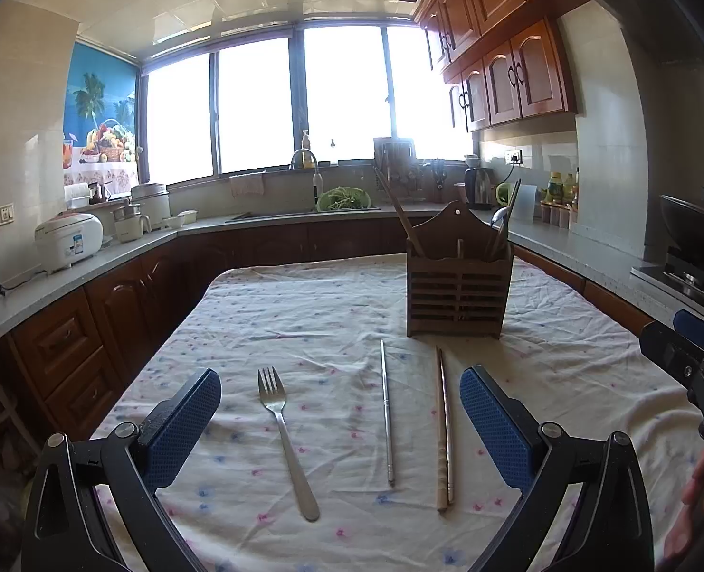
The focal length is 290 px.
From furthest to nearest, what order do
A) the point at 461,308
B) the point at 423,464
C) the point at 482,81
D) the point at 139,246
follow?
the point at 482,81, the point at 139,246, the point at 461,308, the point at 423,464

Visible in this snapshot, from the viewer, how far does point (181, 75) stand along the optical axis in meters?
1.606

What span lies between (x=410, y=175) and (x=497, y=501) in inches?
68.89

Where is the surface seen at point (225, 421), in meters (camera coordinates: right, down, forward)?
(-0.128, 0.140, 0.257)

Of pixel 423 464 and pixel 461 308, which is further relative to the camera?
pixel 461 308

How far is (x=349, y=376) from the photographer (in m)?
0.331

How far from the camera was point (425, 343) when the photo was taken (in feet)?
1.289

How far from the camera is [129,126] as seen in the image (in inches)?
60.64

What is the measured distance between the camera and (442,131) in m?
1.910

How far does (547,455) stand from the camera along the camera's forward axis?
0.055 m

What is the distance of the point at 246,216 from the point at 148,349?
0.971 m

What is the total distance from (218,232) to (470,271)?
1.321m

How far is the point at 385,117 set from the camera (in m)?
1.878

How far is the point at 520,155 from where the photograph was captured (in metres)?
1.451

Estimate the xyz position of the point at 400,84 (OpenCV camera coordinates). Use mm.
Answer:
(383, -1501, 1793)

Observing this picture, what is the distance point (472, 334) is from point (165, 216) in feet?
5.968

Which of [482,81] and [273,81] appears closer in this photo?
[482,81]

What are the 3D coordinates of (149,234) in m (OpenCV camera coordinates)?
(-1.113, -0.287, 1.321)

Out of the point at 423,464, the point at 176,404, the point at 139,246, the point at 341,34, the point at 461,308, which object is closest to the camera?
the point at 176,404

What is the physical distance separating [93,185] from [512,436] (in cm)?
204.4

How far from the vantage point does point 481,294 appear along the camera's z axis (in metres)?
0.373

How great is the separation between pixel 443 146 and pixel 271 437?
2.211 m

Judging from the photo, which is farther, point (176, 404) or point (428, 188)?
point (428, 188)
